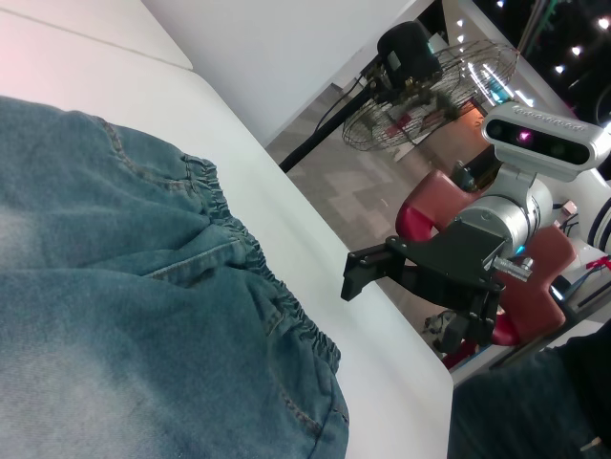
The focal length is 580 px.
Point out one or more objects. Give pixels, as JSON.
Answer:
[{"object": "red chair", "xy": [535, 277]}, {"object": "floor fan", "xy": [430, 96]}]

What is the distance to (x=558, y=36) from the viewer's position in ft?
13.565

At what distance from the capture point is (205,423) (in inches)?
13.43

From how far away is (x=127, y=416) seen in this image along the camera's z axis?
29.9 cm

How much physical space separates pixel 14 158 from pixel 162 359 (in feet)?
0.514

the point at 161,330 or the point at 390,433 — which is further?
the point at 390,433

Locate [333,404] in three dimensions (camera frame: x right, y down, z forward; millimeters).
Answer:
(28, 137, 469)

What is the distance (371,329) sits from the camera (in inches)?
26.58

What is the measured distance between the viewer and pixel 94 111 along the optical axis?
518 mm

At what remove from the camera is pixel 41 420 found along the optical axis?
255 millimetres

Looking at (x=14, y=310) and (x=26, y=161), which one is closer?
(x=14, y=310)

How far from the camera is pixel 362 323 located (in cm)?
66.5

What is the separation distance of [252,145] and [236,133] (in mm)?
32

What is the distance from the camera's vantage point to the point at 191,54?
90.8cm

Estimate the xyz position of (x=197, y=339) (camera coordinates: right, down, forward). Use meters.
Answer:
(-0.068, 0.071, 0.387)

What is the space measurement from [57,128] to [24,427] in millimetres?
232

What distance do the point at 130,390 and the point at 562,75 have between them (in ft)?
14.933

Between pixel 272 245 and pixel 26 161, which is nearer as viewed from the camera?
pixel 26 161
